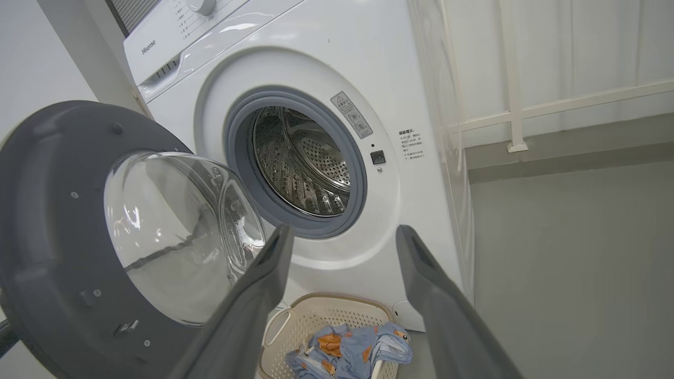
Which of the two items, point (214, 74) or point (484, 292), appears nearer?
point (214, 74)

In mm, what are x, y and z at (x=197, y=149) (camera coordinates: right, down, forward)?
(-305, -85, 567)

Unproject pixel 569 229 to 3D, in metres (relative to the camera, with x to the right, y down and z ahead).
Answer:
(0.657, 0.117, 0.698)

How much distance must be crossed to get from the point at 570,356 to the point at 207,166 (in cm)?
72.3

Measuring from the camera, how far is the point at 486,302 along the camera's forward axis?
597 mm

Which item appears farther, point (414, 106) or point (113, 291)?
point (414, 106)

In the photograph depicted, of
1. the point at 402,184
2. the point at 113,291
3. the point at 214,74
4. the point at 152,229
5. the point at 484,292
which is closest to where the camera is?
the point at 113,291

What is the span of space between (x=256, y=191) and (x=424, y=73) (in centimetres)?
42.7

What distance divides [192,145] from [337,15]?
41.7 centimetres

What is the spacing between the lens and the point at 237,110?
49.7cm

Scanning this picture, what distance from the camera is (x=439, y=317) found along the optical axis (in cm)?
6.4

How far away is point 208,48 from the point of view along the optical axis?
1.421 feet

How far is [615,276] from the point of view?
0.535 metres

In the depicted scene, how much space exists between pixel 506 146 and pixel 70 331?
132.5 cm

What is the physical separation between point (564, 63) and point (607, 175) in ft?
1.392

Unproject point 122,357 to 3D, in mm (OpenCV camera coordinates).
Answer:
(-195, 156, 225)

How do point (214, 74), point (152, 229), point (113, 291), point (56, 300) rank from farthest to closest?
point (214, 74), point (152, 229), point (113, 291), point (56, 300)

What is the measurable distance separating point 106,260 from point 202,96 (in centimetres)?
36.4

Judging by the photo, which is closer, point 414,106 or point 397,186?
point 414,106

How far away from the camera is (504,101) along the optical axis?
3.345ft

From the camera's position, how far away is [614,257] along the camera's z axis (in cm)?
57.5

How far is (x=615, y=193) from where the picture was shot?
0.752 metres

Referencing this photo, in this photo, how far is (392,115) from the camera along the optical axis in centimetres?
36.0
